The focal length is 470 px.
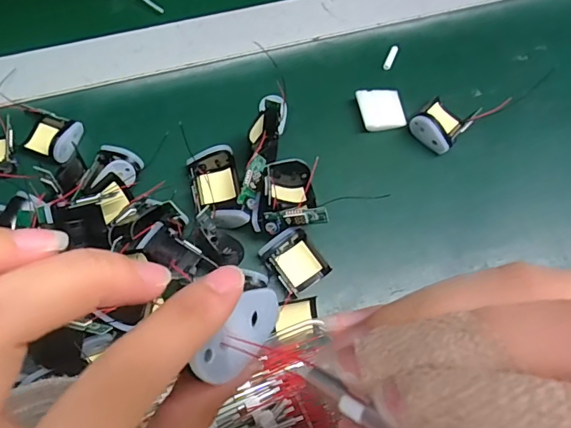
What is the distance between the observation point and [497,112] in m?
0.40

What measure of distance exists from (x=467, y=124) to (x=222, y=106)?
0.645 ft

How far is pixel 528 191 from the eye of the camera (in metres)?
0.40

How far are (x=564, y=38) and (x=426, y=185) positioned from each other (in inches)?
8.12

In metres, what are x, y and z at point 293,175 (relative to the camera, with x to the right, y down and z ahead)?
(0.005, -0.029, 0.362)

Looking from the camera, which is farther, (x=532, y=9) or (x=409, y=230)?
(x=532, y=9)

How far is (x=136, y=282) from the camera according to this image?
10.8 centimetres

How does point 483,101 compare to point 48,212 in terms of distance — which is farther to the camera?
point 483,101

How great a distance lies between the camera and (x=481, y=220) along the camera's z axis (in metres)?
0.39

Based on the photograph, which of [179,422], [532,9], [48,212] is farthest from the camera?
[532,9]

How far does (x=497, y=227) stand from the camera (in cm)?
38.3

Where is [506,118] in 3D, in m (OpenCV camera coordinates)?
(0.177, -0.077, 0.409)

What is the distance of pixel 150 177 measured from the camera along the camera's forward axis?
36.7cm

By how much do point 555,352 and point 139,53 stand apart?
0.39m

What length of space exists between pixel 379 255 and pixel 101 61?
0.921ft

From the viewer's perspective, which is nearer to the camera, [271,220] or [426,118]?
[271,220]

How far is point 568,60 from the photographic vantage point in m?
0.45

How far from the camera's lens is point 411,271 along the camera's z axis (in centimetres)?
36.0

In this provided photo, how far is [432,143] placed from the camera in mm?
392

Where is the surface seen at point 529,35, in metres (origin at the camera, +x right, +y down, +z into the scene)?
(0.217, -0.161, 0.458)

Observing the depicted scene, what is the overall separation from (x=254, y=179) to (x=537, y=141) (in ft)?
0.79

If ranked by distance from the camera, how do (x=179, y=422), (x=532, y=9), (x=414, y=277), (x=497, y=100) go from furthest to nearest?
(x=532, y=9) > (x=497, y=100) > (x=414, y=277) > (x=179, y=422)

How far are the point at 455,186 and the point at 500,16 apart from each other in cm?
17.9
